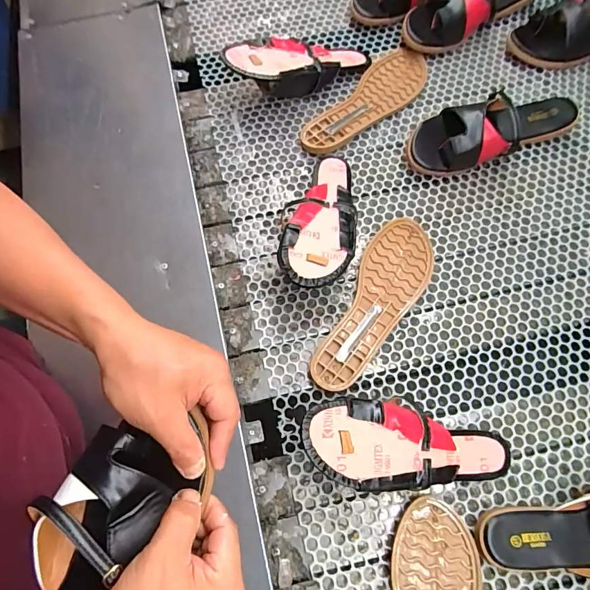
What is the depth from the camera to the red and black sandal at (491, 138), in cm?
55.0
